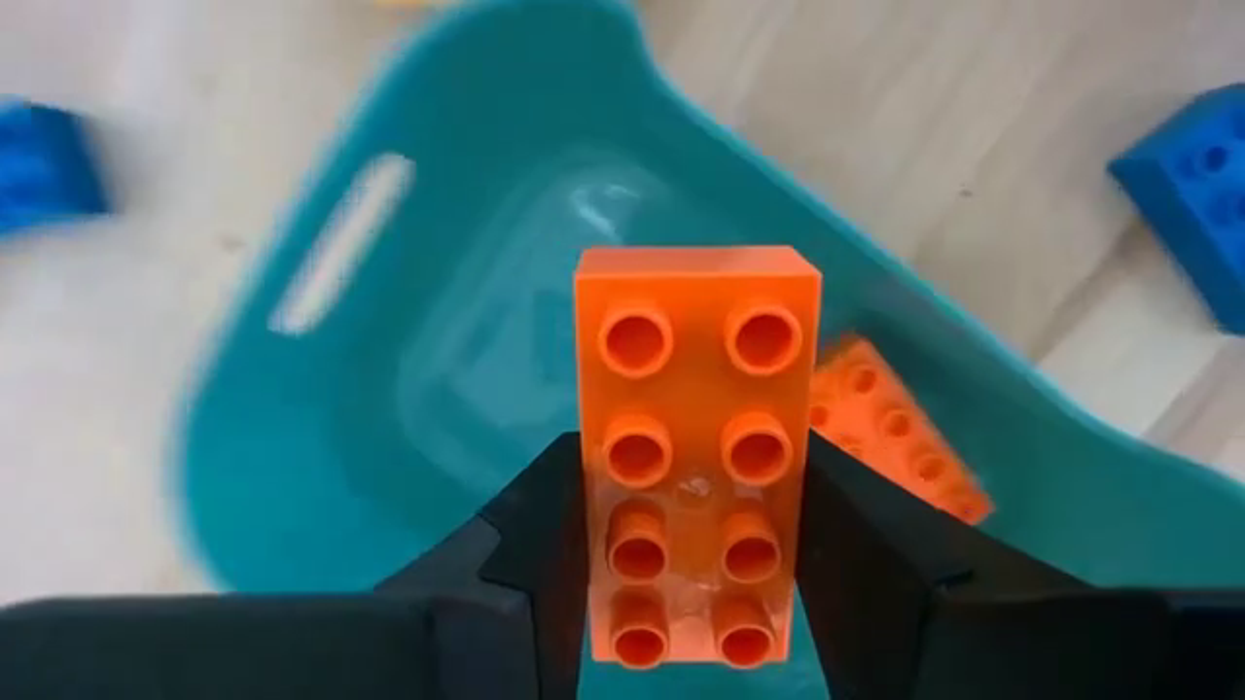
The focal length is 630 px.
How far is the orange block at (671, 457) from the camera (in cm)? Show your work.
Physical size ≈ 3.1 cm
Edge pixels: (582, 457), (804, 457)
Size in the image = 804 − 582 = 222 px
Distance from the camera = focal length × physical size / size in the image = 630 × 3.1 / 222 = 8.8 cm
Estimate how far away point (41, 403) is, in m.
0.219
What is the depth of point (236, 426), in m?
0.144
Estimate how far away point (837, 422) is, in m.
0.175
